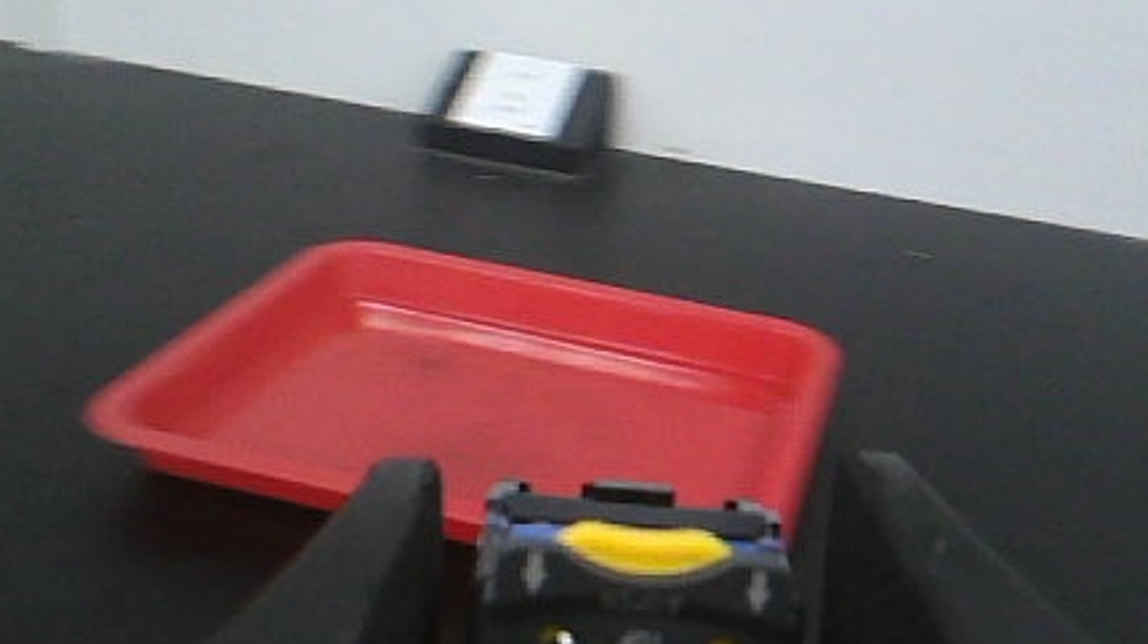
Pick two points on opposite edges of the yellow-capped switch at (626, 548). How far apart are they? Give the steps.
Actual size ~ 1.4 cm
Edges: (562, 543), (729, 556)
Apparent size = sqrt((729 - 562)**2 + (556 - 543)**2) = 168 px
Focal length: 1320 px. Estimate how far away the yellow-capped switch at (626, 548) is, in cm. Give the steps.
Depth = focal length * actual size / apparent size = 1320 * 1.4 / 168 = 11.0 cm
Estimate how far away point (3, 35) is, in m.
1.31
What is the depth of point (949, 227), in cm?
105.5
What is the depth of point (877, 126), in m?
1.10
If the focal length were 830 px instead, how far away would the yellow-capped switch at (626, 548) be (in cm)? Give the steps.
Depth = focal length * actual size / apparent size = 830 * 1.4 / 168 = 6.9 cm
